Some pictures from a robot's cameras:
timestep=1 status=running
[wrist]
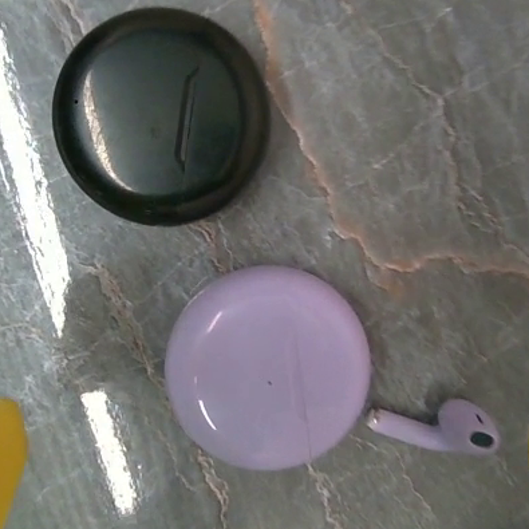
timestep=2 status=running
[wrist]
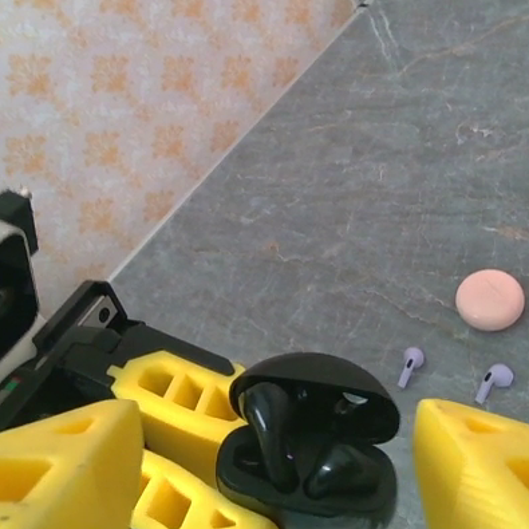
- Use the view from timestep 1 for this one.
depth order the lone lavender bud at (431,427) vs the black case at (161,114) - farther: the lone lavender bud
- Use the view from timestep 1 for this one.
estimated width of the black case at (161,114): 4.8 cm
